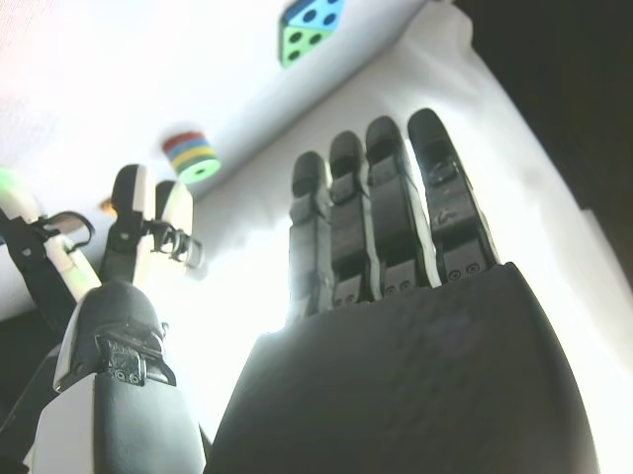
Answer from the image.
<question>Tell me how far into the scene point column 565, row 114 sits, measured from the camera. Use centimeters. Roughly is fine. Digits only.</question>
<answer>32</answer>
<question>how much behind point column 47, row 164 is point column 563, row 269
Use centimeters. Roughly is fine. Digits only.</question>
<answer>8</answer>
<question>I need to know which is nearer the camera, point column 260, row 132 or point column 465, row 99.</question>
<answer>point column 465, row 99</answer>
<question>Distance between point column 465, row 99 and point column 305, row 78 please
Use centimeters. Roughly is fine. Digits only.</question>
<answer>16</answer>
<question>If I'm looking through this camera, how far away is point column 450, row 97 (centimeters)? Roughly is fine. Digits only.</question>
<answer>33</answer>
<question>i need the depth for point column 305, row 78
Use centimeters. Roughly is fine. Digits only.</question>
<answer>34</answer>
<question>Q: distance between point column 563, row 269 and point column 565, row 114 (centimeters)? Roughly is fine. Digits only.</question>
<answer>16</answer>
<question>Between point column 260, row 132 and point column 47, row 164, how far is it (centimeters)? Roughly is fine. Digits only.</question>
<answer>21</answer>
